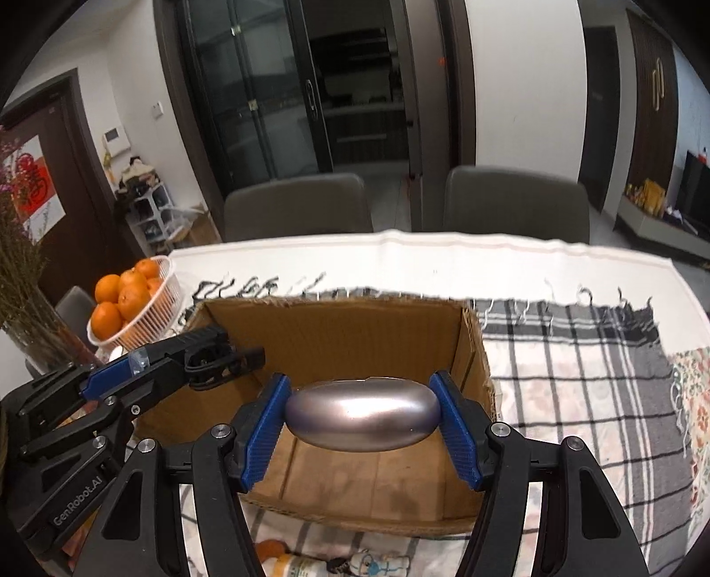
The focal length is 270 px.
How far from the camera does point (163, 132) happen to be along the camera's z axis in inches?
42.97

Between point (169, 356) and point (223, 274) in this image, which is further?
point (223, 274)

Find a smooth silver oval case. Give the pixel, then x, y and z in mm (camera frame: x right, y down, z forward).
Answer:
(361,417), at (1, 38, 89)

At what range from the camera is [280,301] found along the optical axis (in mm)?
211

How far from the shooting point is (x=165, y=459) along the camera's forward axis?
60 mm

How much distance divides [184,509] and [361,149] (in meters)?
3.34

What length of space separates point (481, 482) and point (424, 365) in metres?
0.18

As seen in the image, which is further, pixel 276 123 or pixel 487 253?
pixel 276 123

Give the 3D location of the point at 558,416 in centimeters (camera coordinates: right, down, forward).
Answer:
(22.9, 12.7, 23.5)

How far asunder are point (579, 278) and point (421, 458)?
1.372 ft

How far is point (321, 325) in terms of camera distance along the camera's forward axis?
219mm

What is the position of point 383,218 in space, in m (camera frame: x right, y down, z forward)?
(0.186, -0.678, 2.044)

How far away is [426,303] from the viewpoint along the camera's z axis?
0.19 meters

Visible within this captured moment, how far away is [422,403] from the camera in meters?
0.09

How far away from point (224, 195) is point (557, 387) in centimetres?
189.2

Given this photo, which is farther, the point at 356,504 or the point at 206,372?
the point at 356,504

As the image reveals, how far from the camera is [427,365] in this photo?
238mm

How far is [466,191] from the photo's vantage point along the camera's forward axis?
50.9cm

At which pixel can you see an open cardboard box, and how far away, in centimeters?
(337, 329), 21.9 centimeters
